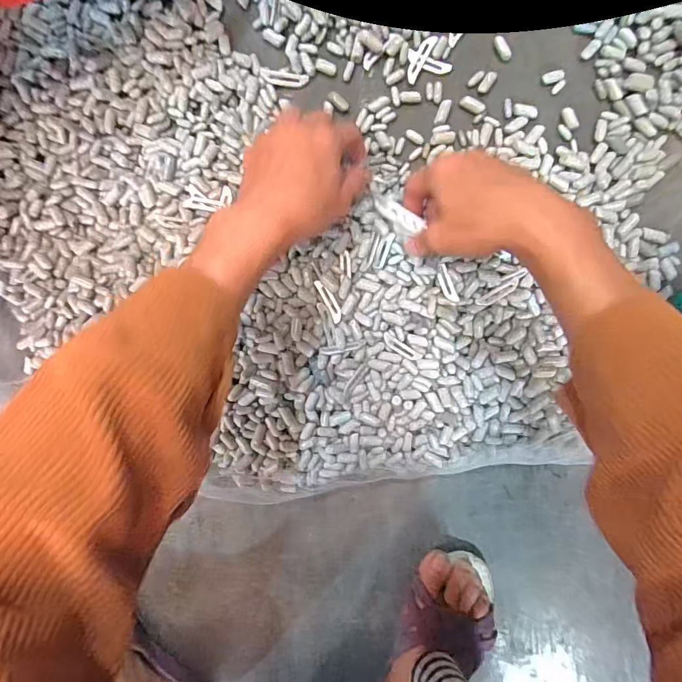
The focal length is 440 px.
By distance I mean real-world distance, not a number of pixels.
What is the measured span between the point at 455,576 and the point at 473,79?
444 mm

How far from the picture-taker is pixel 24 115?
386 mm

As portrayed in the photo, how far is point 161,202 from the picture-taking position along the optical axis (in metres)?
0.39

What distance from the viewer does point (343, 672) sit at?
46.4cm

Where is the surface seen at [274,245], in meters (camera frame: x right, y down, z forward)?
(-0.040, -0.058, 0.267)

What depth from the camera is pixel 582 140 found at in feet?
1.24

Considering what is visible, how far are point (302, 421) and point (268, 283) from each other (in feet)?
0.42

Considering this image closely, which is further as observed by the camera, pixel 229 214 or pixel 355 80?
pixel 355 80

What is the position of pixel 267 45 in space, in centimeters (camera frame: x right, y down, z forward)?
(-6.3, -25.3, 38.2)

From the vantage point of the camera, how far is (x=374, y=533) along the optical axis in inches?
17.09

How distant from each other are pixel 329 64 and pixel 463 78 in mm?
115

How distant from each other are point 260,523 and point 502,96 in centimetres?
44.7

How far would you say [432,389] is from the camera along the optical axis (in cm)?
39.4

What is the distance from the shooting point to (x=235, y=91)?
38.0 cm

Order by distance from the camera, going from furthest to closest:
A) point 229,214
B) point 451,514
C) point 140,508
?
point 451,514
point 229,214
point 140,508

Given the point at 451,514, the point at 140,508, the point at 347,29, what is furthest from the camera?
the point at 451,514

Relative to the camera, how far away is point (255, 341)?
379 millimetres

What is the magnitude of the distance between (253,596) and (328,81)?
493mm

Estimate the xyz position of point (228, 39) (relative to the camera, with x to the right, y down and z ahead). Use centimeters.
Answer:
(-9.7, -25.9, 38.3)

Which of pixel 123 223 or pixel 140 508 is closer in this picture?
pixel 140 508

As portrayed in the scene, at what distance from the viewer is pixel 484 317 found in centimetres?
39.1

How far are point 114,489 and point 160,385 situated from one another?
5.1 centimetres

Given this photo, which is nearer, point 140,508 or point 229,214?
point 140,508
